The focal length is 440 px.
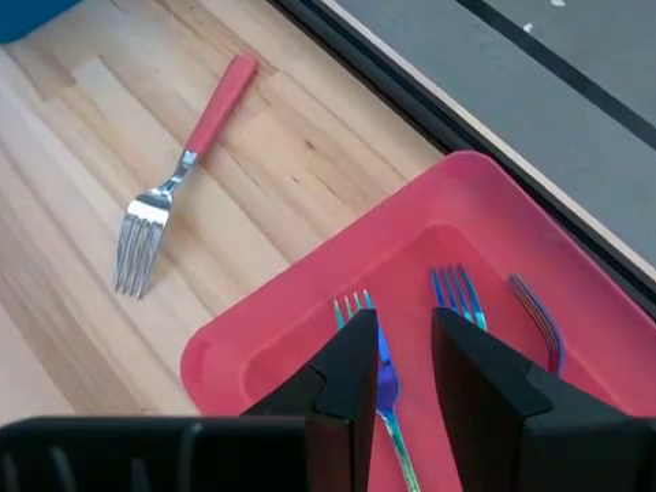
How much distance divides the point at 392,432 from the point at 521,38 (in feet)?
5.032

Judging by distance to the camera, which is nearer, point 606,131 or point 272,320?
point 272,320

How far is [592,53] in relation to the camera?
1.374 metres

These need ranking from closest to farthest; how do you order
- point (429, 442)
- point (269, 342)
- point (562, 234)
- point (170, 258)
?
point (562, 234), point (429, 442), point (269, 342), point (170, 258)

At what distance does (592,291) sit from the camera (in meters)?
0.214

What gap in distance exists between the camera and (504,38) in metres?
1.410

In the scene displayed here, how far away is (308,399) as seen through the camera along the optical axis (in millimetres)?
62

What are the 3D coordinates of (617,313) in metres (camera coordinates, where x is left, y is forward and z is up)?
(-0.144, 0.207, -0.034)

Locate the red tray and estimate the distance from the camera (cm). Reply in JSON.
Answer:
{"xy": [275, 335], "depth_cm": 26.6}

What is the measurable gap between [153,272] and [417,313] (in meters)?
0.165

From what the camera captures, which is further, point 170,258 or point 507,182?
point 170,258

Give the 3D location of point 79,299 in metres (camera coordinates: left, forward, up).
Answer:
(0.149, 0.280, -0.033)

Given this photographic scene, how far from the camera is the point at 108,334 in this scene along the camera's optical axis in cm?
27.2

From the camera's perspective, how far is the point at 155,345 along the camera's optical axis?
26.8cm

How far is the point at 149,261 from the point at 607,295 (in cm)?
25.6

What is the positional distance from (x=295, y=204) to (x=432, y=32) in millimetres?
1374

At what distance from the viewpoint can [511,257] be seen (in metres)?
0.262

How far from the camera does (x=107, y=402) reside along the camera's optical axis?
0.257m
